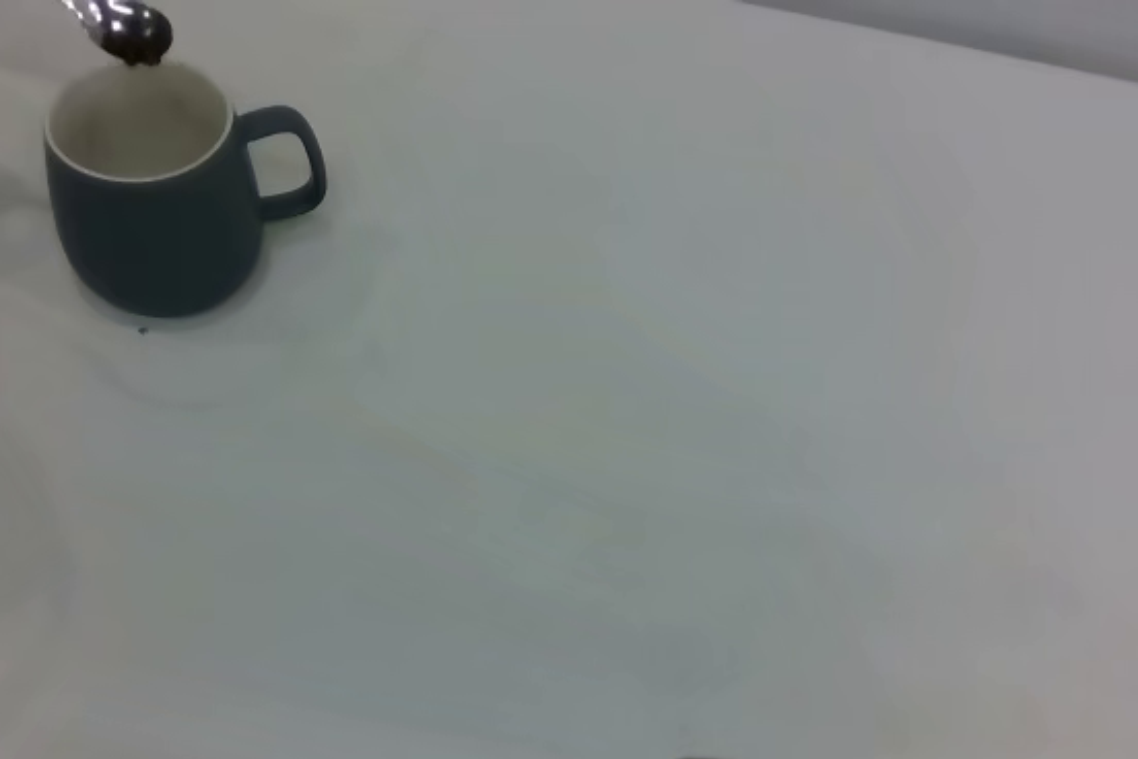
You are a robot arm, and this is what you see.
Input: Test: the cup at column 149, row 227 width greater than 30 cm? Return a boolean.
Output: False
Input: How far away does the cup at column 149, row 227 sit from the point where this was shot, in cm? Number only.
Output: 54.1
